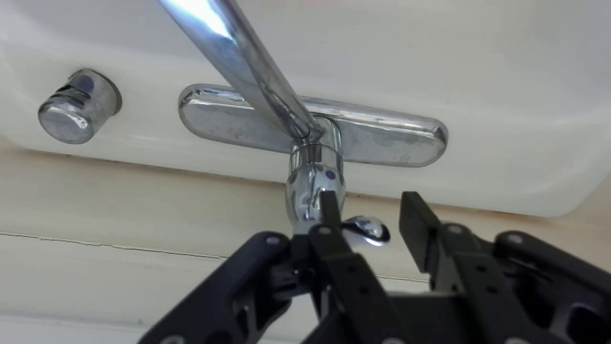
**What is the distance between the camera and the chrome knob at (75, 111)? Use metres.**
0.280

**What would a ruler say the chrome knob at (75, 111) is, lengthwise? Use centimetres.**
6.6

